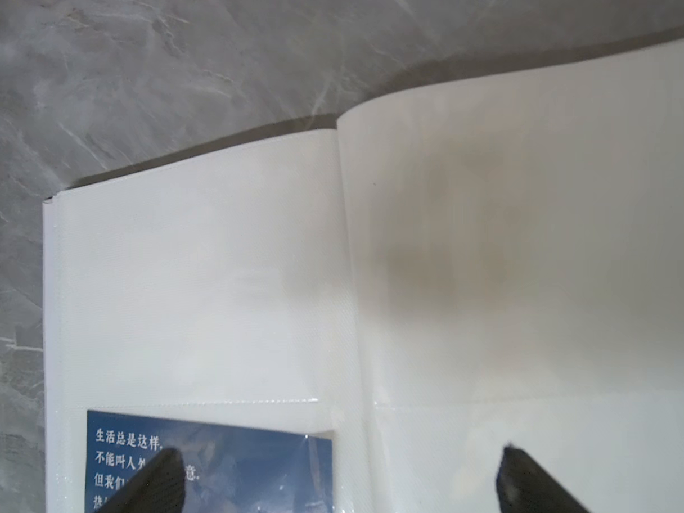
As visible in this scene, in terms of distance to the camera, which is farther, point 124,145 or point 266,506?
point 124,145

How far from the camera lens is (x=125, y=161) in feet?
0.741

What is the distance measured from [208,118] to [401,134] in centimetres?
11.5

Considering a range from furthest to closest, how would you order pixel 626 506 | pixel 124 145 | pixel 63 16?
pixel 63 16, pixel 124 145, pixel 626 506

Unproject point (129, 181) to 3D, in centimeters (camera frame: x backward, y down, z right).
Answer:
(-20.8, -3.9, -11.8)

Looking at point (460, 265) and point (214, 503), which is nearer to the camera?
point (460, 265)

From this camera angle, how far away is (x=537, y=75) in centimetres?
16.4

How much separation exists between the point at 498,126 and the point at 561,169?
1.21 inches

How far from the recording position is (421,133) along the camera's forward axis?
6.43 inches

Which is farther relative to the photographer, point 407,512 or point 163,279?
point 163,279

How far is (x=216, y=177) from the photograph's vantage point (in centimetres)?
19.1

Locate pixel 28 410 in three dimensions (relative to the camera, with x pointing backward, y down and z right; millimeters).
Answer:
(-234, 90, -196)

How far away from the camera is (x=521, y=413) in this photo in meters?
0.150

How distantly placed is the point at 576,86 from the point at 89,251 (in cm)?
25.4

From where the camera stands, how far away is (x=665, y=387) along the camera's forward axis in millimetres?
144

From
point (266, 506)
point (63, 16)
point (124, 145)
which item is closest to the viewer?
point (266, 506)

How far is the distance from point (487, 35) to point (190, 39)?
0.165 m

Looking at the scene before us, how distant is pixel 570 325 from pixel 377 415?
8.5 cm

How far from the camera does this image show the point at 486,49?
0.569ft

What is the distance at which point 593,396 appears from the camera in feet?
0.482

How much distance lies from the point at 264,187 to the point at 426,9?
0.112 m

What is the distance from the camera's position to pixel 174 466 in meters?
0.091

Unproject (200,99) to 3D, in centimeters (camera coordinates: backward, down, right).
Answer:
(-21.4, -8.3, -8.1)
